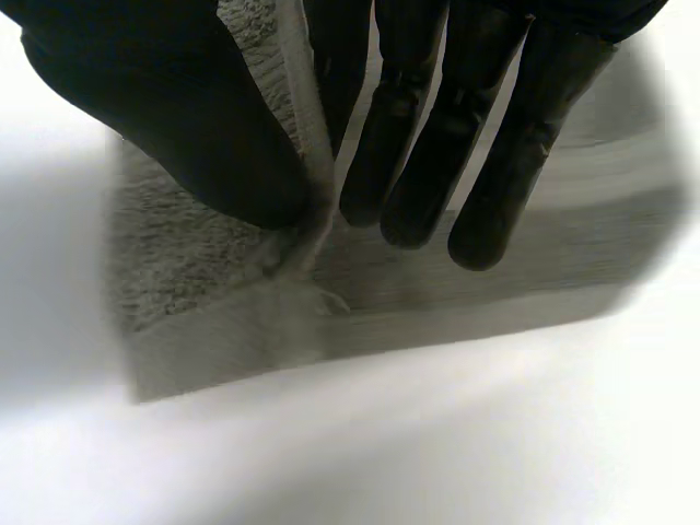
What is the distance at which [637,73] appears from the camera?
0.296 meters

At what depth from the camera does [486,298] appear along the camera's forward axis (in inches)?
10.56

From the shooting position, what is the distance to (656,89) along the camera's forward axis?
0.979 ft

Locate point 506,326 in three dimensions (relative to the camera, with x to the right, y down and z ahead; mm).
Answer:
(101, 42, 270)

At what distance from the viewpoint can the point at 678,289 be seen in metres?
0.291

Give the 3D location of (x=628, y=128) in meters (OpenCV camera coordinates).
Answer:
(0.193, -0.089, 0.291)

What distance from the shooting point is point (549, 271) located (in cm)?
27.5

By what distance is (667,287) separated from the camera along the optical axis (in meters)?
0.290

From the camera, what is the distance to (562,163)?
28.0 cm

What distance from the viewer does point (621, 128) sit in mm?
290

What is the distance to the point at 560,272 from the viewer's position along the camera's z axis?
276 mm
